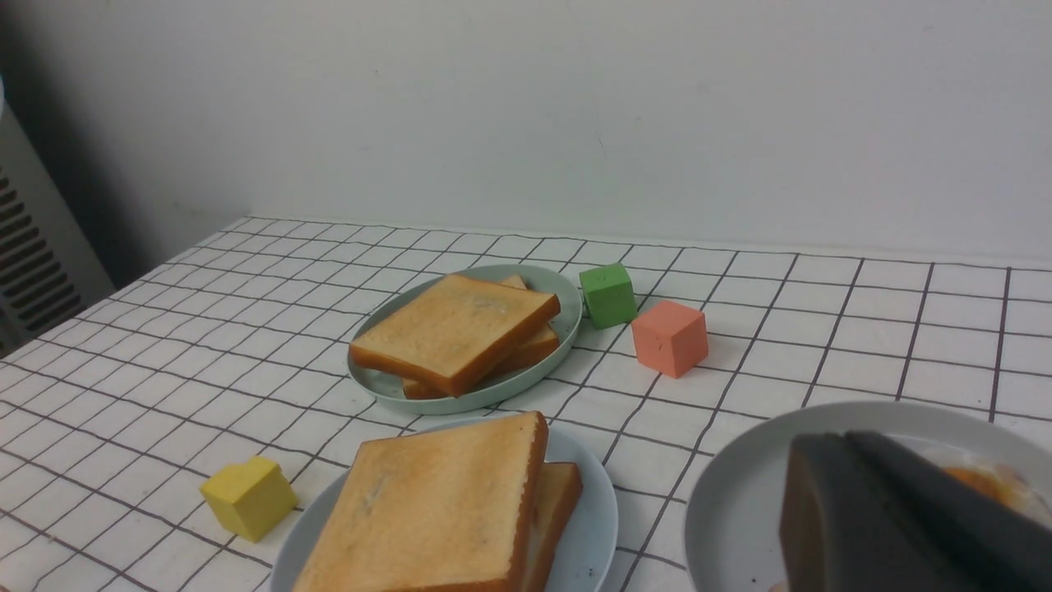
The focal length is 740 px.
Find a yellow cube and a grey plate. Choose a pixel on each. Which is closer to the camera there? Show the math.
Yellow cube: pixel (246, 492), depth ~ 44.3 cm
Grey plate: pixel (732, 545), depth ~ 37.4 cm
Comparison: 37.4 < 44.3
Closer to the camera: grey plate
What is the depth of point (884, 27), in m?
0.494
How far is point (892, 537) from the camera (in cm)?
7.9
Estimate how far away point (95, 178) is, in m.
1.130
